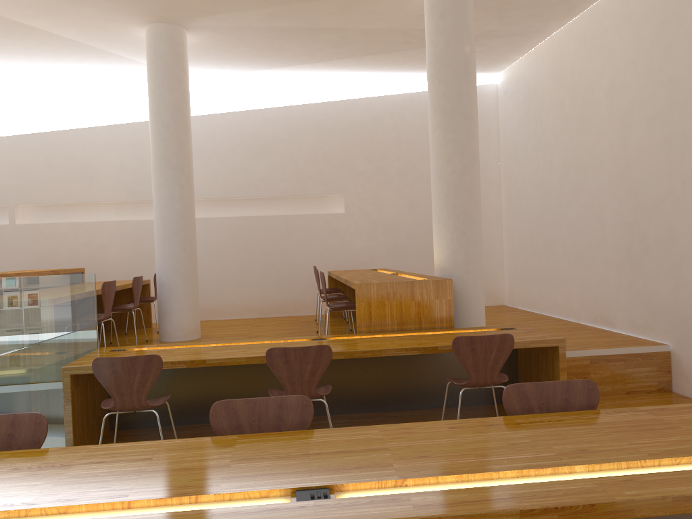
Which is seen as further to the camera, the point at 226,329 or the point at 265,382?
the point at 226,329

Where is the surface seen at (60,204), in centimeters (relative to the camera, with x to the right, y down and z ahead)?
(-385, -74, 808)

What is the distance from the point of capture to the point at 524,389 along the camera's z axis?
2331mm

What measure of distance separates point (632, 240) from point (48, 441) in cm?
481

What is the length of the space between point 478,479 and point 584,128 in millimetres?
5203

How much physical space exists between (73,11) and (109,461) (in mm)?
5395

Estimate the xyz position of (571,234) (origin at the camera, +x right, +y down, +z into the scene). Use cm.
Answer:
(242, -26, 643)

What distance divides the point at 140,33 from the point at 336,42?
212 centimetres

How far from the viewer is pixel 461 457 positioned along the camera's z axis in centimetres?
180

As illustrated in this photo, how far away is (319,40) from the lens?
264 inches

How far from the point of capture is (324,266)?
8.21 meters

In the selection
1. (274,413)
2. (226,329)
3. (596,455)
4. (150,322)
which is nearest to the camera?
(596,455)

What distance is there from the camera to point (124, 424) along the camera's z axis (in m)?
4.37

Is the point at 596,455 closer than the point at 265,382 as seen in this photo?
Yes

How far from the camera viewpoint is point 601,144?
576cm

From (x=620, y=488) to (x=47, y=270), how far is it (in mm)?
6080

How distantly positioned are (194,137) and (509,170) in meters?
4.27

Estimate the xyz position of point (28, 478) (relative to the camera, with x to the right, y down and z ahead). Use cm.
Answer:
(-94, 65, 178)

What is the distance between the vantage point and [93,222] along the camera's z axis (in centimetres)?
791

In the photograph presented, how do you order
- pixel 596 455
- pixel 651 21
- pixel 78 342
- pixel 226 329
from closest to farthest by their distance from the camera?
1. pixel 596 455
2. pixel 78 342
3. pixel 651 21
4. pixel 226 329

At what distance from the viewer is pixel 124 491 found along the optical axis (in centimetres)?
165

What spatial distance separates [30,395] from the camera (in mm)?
3394

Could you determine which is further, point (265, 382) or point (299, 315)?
point (299, 315)
